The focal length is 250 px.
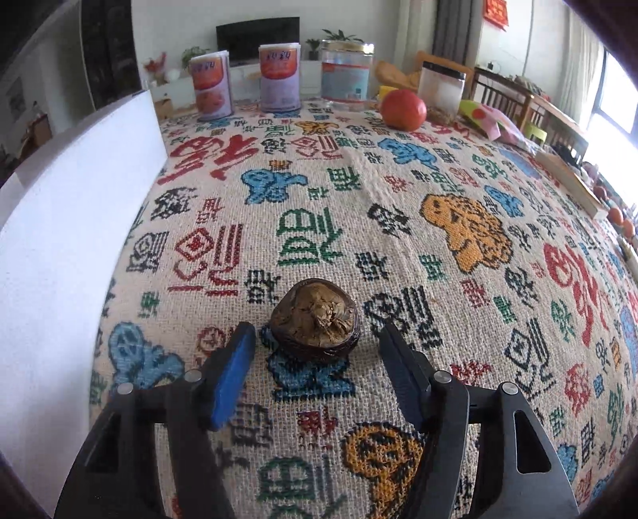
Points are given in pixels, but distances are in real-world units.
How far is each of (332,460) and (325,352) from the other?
2.12 inches

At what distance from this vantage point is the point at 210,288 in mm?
142

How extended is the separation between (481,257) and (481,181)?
0.141 metres

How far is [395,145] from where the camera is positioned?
27.1 centimetres

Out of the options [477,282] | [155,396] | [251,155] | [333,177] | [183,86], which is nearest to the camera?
[155,396]

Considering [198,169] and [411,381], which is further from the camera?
[198,169]

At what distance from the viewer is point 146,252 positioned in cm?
15.9

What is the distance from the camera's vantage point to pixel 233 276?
14.8 centimetres

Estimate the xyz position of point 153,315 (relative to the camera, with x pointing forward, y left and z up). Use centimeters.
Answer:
(12.7, 10.2, -3.2)

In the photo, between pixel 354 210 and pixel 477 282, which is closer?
pixel 477 282

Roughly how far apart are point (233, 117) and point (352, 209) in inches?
11.65

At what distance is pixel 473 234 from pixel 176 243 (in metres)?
0.240

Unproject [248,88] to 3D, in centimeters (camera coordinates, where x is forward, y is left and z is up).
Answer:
(204.1, 70.9, 185.0)

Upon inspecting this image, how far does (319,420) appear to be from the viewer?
3.88 inches

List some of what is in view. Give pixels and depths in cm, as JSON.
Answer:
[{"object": "woven tablecloth", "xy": [398, 223], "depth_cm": 18.2}, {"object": "small brown fruit", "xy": [314, 321], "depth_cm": 10.4}, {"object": "red apple", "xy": [403, 108], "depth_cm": 27.5}]

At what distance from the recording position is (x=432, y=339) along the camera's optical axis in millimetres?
123

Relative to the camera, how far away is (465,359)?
0.115 meters

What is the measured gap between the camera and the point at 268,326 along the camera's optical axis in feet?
0.421
